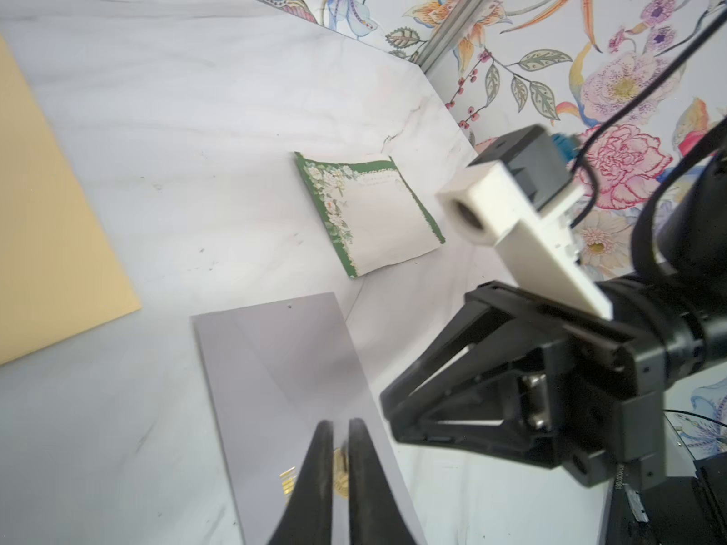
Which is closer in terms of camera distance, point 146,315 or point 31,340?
point 31,340

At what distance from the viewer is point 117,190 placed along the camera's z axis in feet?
0.602

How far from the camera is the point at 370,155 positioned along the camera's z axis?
0.391m

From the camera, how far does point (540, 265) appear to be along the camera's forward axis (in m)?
0.147

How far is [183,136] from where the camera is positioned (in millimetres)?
231

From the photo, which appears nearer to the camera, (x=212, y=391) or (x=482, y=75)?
(x=212, y=391)

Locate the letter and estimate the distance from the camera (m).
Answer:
(375, 217), 0.334 m

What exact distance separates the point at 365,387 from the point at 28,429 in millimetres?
184

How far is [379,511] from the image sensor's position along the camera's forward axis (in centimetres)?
6.3

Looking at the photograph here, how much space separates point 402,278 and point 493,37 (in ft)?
2.044

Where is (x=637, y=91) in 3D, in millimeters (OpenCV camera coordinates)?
(459, -286, 540)

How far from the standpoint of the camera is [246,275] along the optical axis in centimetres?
21.3

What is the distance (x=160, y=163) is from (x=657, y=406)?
0.296 meters

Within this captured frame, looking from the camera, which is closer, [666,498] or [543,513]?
[543,513]

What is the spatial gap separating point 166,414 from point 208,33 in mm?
345

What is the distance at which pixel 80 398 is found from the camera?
0.443 feet

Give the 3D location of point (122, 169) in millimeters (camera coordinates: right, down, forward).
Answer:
(-160, -64, 191)

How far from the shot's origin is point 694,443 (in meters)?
0.592
